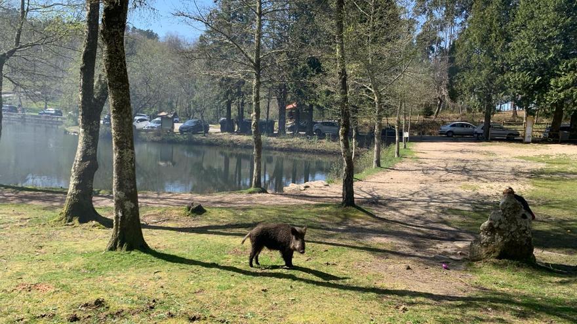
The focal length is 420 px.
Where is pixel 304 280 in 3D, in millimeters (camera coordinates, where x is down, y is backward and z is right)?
(1853, -6613, 251)

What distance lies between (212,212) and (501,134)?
1482 inches

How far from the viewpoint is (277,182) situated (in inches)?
1189

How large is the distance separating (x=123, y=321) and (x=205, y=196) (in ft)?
41.8

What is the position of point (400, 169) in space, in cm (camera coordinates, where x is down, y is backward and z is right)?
(46, -2500, 664)

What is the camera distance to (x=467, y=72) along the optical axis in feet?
134

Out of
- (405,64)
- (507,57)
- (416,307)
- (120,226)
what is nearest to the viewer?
(416,307)

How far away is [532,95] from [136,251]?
36.4 m

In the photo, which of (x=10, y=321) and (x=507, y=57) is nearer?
(x=10, y=321)

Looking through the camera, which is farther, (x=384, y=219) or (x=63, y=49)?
(x=63, y=49)

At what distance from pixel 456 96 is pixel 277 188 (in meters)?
29.3

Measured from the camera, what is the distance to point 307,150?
44.9 metres

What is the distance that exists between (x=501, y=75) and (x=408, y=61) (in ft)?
69.8

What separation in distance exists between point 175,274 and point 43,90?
28.2 metres

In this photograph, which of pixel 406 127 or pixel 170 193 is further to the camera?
pixel 406 127

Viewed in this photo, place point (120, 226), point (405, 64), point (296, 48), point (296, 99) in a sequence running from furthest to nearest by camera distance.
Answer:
1. point (296, 99)
2. point (405, 64)
3. point (296, 48)
4. point (120, 226)

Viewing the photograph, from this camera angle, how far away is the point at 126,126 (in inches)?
288

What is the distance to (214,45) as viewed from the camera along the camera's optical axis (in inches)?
679

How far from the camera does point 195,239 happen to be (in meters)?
9.40

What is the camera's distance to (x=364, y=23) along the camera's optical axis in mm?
18703

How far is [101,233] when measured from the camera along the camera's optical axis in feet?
32.6

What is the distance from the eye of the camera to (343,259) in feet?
26.7

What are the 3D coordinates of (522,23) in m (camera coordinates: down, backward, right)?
(-11.62, -35.41, 19.60)
